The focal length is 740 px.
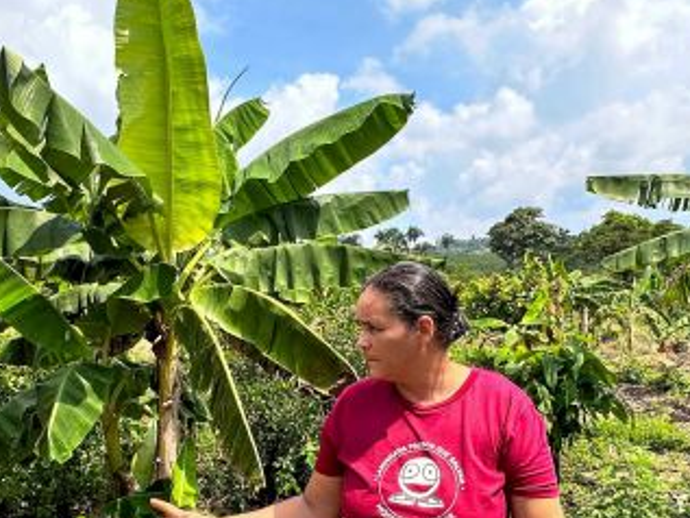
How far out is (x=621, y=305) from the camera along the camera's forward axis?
17.6 m

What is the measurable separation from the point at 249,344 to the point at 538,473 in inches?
144

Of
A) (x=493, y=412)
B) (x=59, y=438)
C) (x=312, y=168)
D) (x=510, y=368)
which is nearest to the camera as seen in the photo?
(x=493, y=412)

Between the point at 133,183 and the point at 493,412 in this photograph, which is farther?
the point at 133,183

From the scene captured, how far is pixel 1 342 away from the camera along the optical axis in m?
9.19

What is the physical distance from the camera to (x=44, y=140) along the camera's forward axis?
4.36m

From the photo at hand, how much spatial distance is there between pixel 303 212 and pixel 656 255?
11.6 ft

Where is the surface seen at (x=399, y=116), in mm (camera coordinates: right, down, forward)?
(342, -983, 5176)

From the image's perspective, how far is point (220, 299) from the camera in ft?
16.7

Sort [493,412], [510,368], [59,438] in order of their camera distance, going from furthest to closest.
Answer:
[510,368], [59,438], [493,412]

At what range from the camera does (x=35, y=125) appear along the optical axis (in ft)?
14.2

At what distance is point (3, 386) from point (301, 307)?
144 inches

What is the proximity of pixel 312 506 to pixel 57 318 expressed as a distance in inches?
107

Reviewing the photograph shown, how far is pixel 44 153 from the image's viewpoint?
444 centimetres

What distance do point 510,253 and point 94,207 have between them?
60512 millimetres

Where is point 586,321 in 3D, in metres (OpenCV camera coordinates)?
(6.35, 1.67, 20.86)

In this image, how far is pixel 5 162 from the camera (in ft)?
18.2

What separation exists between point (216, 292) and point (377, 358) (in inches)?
118

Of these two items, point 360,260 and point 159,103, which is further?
point 360,260

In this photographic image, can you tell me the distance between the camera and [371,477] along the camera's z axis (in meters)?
2.30

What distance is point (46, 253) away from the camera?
4.98 meters

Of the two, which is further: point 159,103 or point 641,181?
point 641,181

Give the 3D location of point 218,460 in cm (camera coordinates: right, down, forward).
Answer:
(-138, 214, 778)
